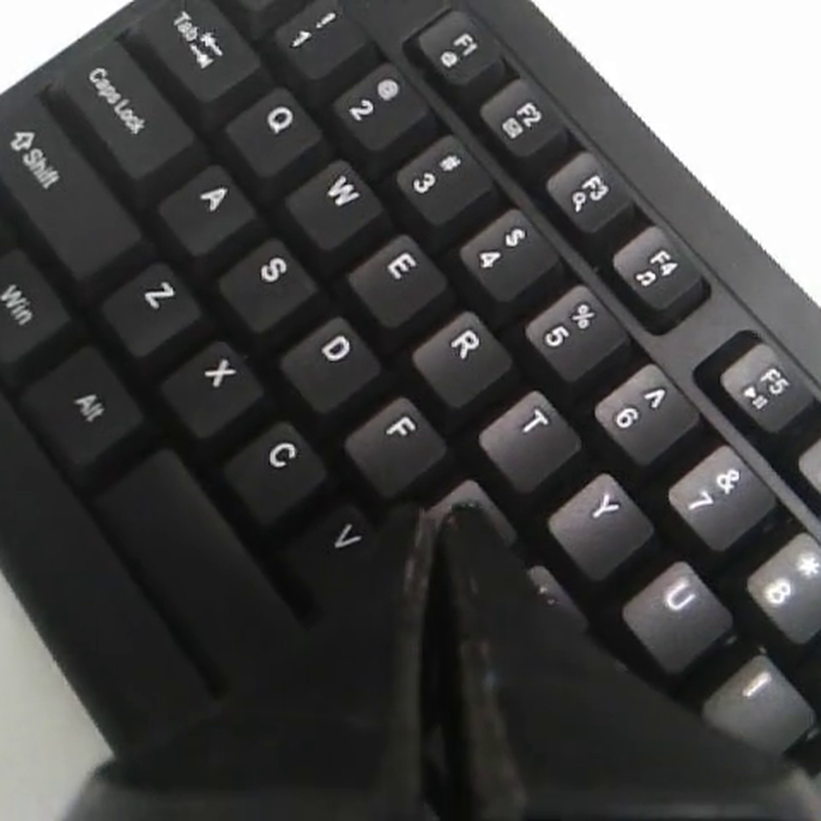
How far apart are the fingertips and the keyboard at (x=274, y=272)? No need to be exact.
That's about 0.07 m.
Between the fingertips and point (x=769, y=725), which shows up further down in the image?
Point (x=769, y=725) is further down in the image.
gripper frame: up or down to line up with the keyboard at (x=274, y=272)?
Move the gripper up.
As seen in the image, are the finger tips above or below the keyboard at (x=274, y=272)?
In the image, the finger tips are below the keyboard at (x=274, y=272).
